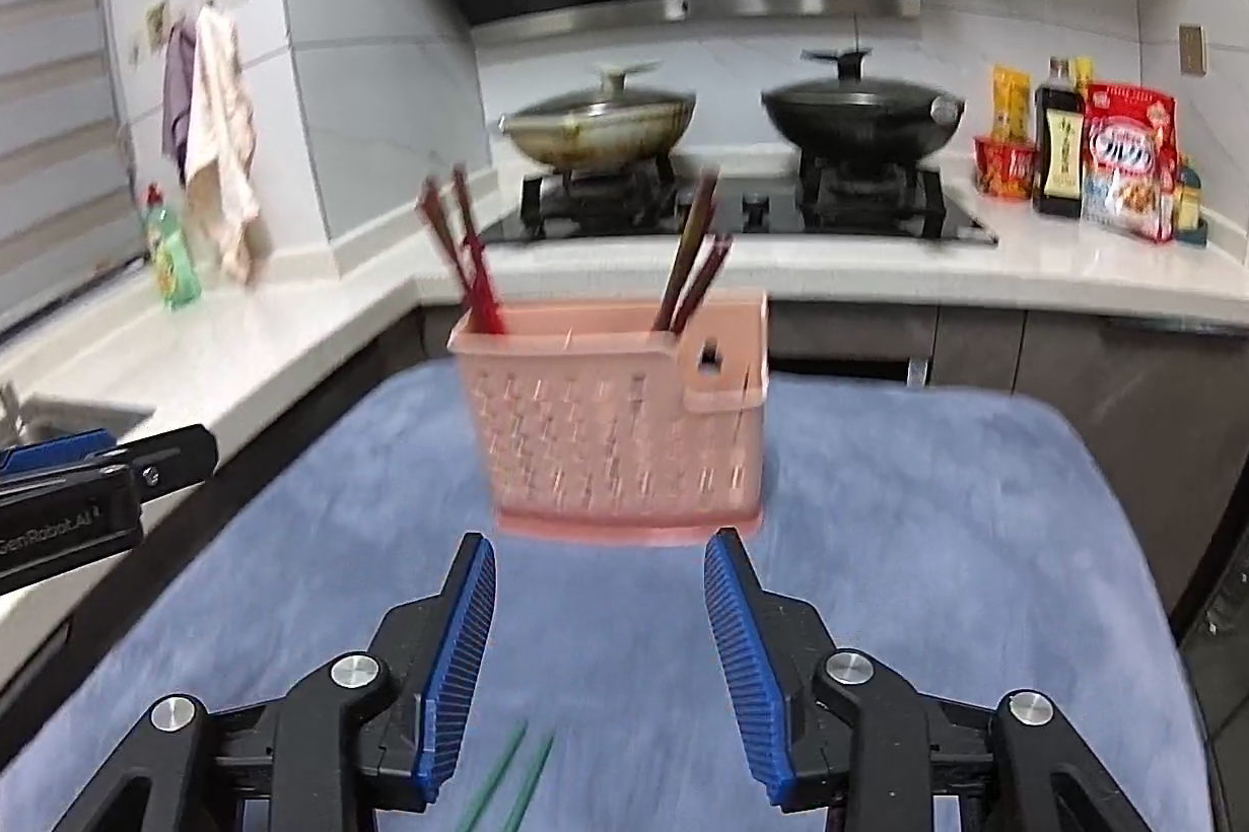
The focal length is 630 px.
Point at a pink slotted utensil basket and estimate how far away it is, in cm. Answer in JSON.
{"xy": [626, 425], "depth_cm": 36.5}
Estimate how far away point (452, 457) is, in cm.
51.5
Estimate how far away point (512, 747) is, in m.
0.278
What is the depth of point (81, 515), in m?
0.106
